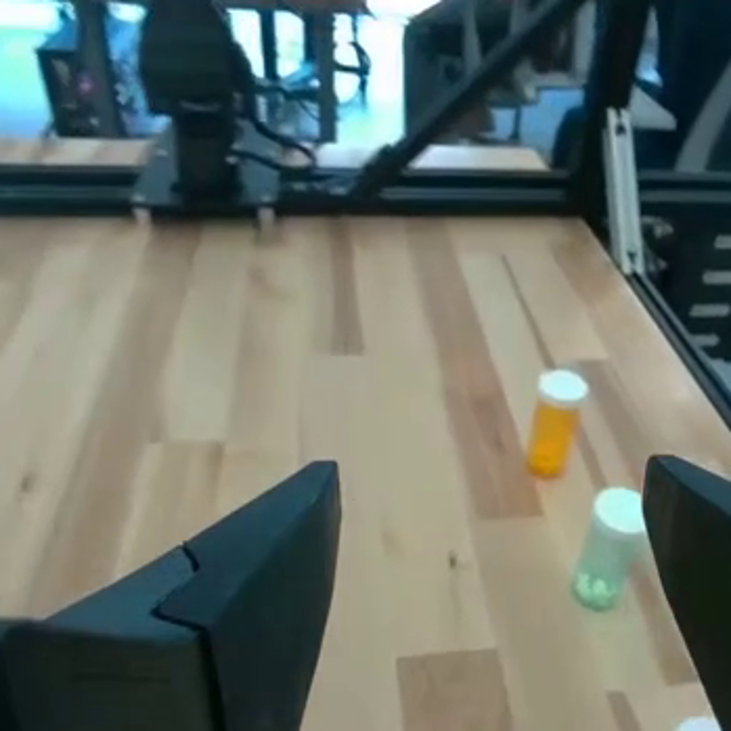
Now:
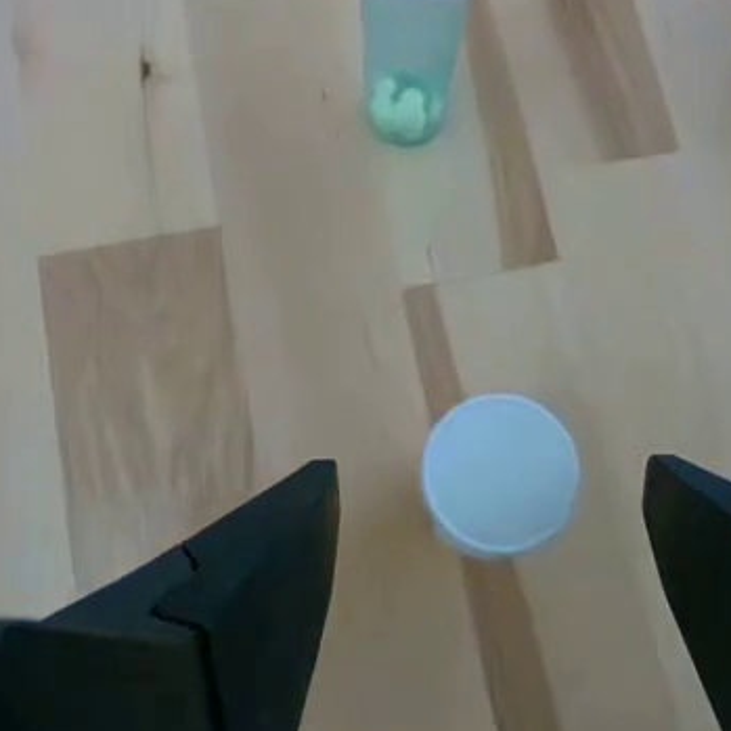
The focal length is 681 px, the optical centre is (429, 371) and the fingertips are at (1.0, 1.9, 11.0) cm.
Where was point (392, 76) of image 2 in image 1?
[588, 572]
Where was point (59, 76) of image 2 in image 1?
[408, 562]
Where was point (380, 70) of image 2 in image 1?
[580, 569]
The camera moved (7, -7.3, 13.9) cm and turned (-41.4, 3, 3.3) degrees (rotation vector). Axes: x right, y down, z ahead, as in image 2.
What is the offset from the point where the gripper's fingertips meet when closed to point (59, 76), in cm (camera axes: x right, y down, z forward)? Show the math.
Match in image 1: (408, 562)
Lens distortion: small
With the camera's turn undone = (408, 562) rotated by (41.4, -3, -3.3) degrees = (364, 45)
Disparity in x = 364 − 59 = 305 px
Pixels from centre = 364 − 429 = -65 px
Depth = (focal length × move right − pixels from centre × move ahead) ÷ disparity = (681 × 7 − (-65) × 13.9) ÷ 305 = (4767 − (-903.5)) ÷ 305 = 5670.5 ÷ 305 = 18.6 cm
Right of the camera ≈ -10.2 cm
Down from the camera ≈ -8.2 cm
From the fingertips = (right, down, depth) − fingertips = (-10.2, -8.2, 18.6) − (1.0, 1.9, 11.0) = (-11.2, -10.1, 7.6) cm
Between the fingers? no
